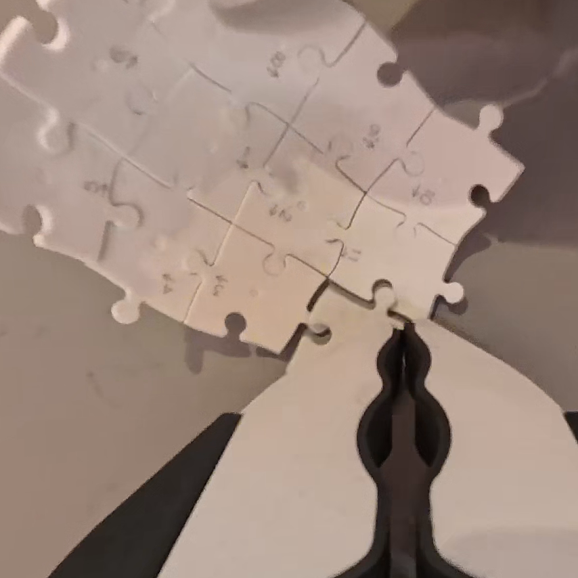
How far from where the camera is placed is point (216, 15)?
0.412 feet

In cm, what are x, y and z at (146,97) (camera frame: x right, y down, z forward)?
(-2.6, -3.8, 12.9)

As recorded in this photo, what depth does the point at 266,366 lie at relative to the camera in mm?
154

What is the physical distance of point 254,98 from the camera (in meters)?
0.139

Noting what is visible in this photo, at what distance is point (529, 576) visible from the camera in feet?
0.191

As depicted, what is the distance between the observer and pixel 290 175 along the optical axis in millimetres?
147

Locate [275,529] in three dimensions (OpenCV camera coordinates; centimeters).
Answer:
(-0.1, 3.3, 7.2)

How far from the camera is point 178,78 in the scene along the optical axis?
0.130m

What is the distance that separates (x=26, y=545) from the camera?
0.527 feet

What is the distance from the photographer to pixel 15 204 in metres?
0.116

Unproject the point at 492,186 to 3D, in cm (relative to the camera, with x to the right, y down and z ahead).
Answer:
(5.3, -2.5, 13.5)

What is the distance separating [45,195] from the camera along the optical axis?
4.76 inches
